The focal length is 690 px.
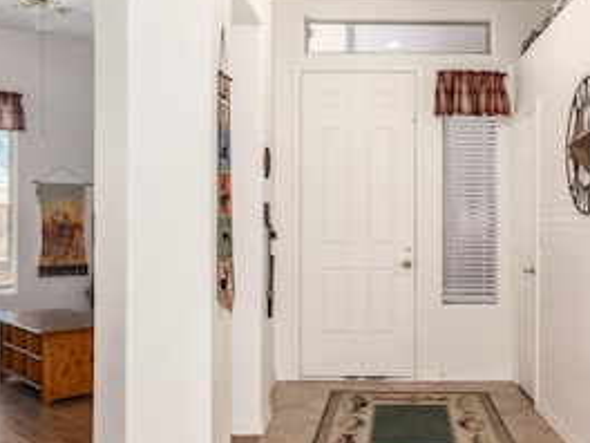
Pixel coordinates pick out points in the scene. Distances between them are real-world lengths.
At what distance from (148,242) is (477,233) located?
10.2 feet

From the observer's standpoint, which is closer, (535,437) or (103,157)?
(103,157)

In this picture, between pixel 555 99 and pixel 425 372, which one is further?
pixel 425 372

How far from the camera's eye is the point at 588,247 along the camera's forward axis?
3.33 meters

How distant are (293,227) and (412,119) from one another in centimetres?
122

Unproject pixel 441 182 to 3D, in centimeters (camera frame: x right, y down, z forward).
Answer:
(114, -30, 517)

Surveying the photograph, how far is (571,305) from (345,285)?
1957 mm

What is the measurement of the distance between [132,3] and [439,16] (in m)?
3.07

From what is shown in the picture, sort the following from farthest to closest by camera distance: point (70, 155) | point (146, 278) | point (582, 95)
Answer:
1. point (70, 155)
2. point (582, 95)
3. point (146, 278)

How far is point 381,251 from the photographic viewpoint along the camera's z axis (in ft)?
17.1

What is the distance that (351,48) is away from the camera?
528 centimetres

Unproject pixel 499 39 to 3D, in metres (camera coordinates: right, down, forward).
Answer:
(1.59, -1.41, 5.13)

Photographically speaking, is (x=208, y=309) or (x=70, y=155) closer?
(x=208, y=309)

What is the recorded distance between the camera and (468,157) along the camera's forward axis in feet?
17.0

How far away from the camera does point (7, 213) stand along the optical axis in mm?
6670

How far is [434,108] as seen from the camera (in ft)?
16.7

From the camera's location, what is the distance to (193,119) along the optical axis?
2858 mm

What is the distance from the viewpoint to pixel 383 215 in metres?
5.21

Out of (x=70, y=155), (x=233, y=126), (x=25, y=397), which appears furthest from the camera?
(x=70, y=155)

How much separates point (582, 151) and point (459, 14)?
216 centimetres

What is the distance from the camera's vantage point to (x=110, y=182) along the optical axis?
9.16 feet

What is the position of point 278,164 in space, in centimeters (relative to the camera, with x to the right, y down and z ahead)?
(-10, -43, 516)

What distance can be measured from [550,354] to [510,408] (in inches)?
22.4
